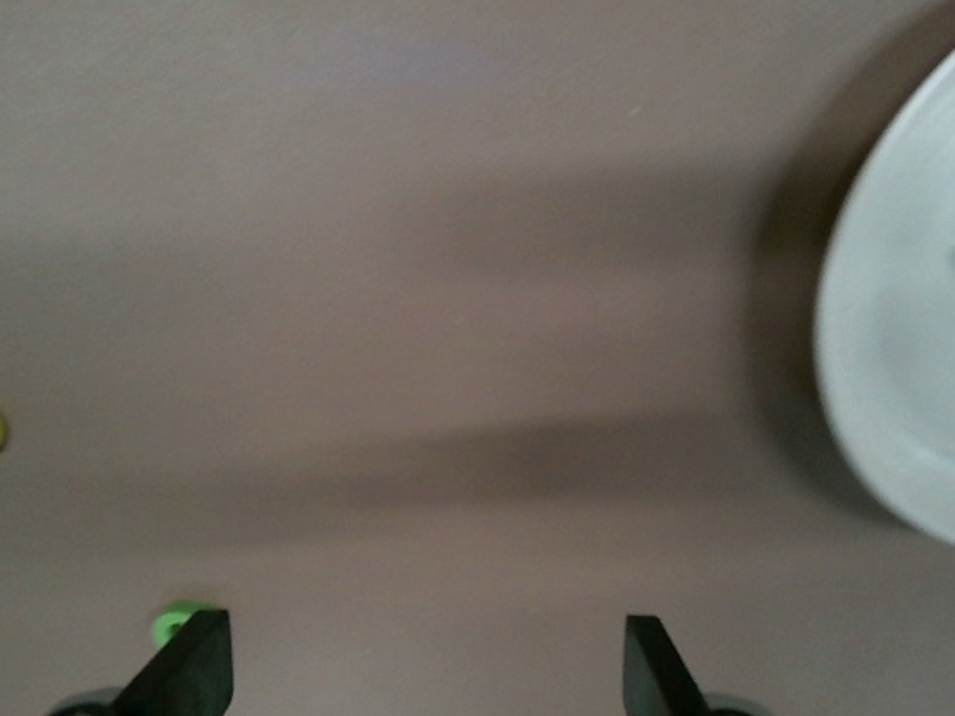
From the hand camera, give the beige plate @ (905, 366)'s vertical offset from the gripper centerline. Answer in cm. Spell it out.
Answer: Up six centimetres.
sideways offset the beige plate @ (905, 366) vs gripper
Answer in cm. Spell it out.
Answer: Right sixteen centimetres.
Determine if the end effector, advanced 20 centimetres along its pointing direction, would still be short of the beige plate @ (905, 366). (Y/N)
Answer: N.
